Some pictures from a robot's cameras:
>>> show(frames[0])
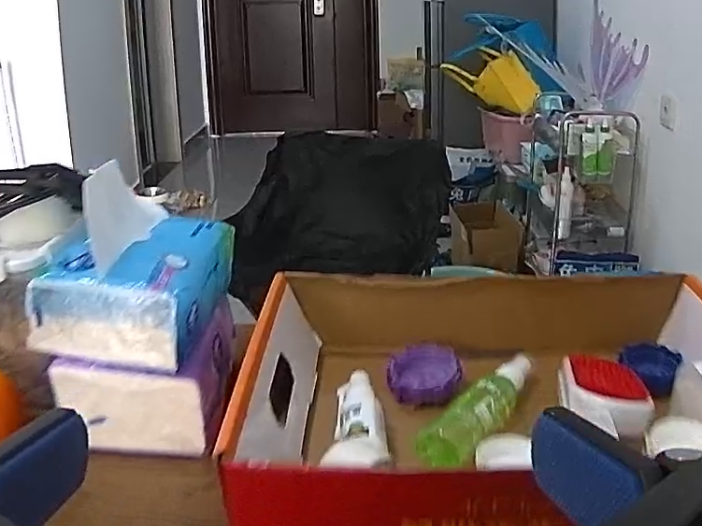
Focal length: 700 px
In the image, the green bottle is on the right.
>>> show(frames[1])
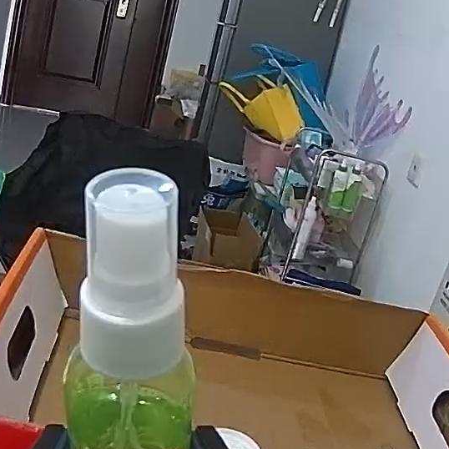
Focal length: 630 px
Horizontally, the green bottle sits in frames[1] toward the left.
